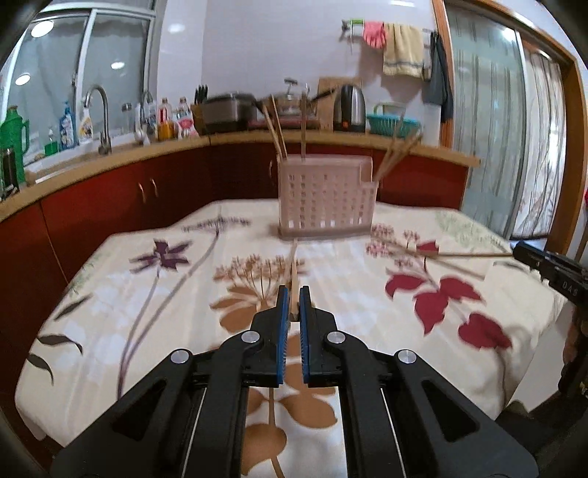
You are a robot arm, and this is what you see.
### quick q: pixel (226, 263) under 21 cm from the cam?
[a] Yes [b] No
[b]

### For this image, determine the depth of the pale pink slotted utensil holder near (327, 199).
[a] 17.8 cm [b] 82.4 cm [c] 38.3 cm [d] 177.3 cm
[c]

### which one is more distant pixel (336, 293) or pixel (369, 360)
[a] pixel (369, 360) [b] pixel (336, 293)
[b]

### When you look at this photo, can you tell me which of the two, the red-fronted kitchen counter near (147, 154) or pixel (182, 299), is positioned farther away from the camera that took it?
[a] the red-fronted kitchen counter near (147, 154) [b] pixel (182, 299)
[a]

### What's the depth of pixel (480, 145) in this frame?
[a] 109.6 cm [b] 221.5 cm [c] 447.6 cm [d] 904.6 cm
[a]

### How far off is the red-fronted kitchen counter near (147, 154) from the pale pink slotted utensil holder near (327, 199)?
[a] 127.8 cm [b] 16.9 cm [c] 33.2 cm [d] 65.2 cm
[d]

